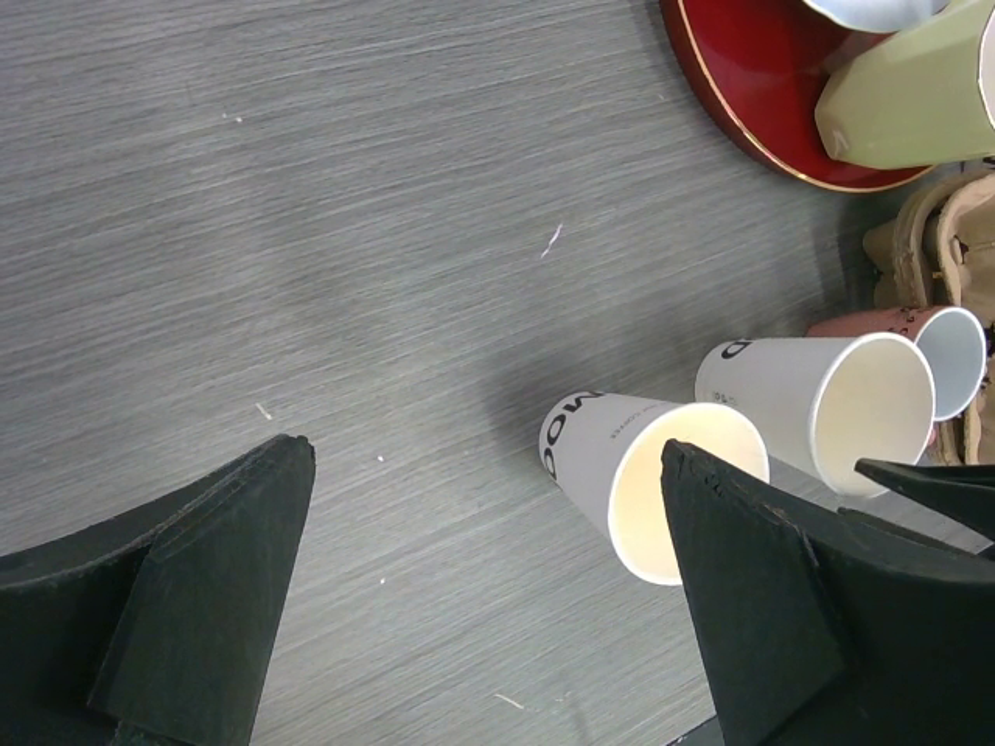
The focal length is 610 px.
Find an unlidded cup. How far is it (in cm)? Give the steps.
Position in the image: (602, 442)
Edge pixels: (593, 522), (694, 404)
Size in pixels = √((694 - 593)² + (522 - 404)²) = 155 px
True size ≈ 7.1 cm
Distance = focal length · true size / size in pixels = 610 · 7.1 / 155 = 27.9 cm
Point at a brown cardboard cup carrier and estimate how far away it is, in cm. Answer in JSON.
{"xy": [935, 252], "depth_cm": 37.7}
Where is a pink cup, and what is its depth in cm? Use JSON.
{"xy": [949, 333], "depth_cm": 37.3}
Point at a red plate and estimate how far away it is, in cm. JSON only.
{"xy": [757, 58], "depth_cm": 38.4}
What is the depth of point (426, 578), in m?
0.361
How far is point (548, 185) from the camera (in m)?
0.353
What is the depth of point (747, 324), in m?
0.416
